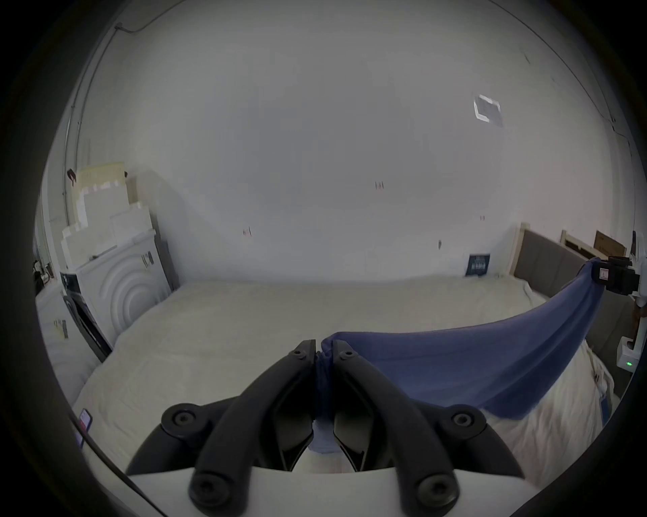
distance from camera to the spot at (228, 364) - 0.462 m.
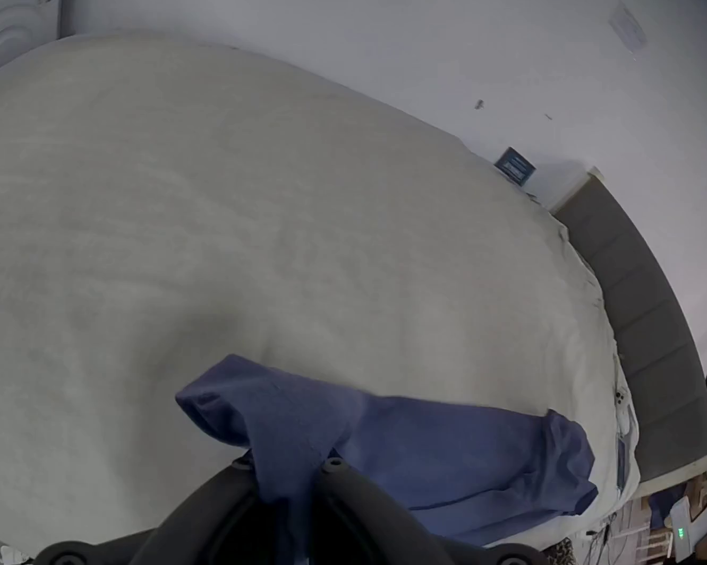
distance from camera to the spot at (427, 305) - 0.389 m.
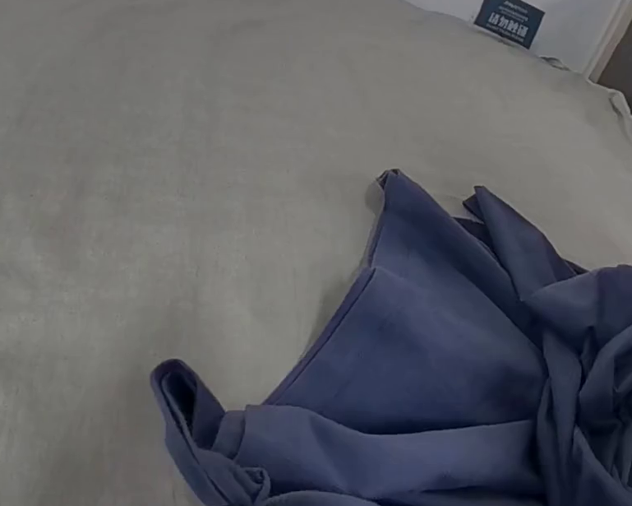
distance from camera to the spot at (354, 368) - 0.218 m.
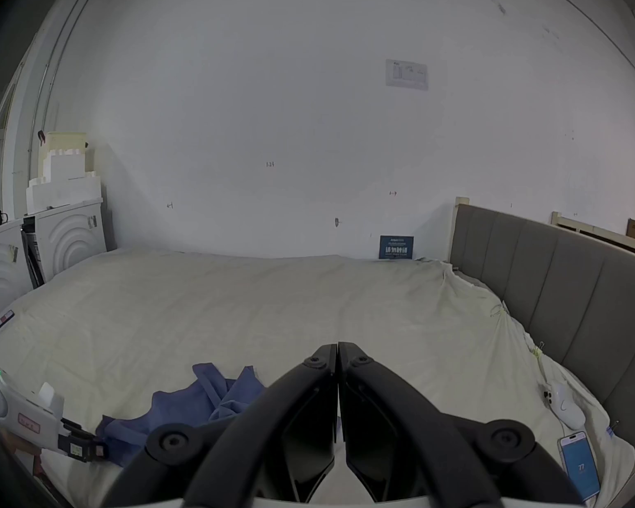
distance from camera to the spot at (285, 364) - 0.463 m.
